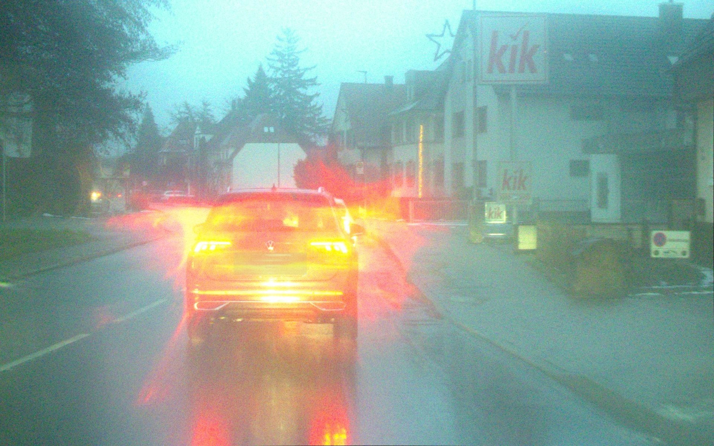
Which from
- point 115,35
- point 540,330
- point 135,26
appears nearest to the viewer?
point 540,330

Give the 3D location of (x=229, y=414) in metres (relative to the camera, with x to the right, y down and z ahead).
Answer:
(-1.22, 1.90, 12.48)

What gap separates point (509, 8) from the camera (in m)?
36.1

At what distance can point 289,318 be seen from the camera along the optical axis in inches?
490

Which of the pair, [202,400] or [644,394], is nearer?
[644,394]

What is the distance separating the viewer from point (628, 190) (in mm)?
53042

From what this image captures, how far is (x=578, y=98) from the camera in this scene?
64.3 metres

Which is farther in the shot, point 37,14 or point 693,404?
point 37,14

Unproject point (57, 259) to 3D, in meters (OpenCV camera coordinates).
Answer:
(-6.84, 0.94, 29.29)

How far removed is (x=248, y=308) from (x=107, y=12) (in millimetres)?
16232

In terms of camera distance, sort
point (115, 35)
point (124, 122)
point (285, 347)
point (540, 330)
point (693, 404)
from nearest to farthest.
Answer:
point (693, 404) < point (285, 347) < point (540, 330) < point (115, 35) < point (124, 122)

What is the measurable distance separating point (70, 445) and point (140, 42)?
2055cm

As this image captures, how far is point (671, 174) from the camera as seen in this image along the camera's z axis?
48756 mm

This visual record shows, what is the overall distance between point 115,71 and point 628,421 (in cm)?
2222

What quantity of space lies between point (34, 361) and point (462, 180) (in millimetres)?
61153

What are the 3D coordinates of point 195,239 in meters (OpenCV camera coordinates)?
(-1.56, 0.21, 12.47)

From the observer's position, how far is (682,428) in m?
7.98

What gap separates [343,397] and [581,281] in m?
6.84

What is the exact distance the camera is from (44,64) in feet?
86.5

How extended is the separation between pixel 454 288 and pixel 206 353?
318 inches

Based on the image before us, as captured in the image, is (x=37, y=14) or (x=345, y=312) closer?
(x=345, y=312)

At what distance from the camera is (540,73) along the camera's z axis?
36.2 m

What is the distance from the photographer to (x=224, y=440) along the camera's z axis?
1241 centimetres
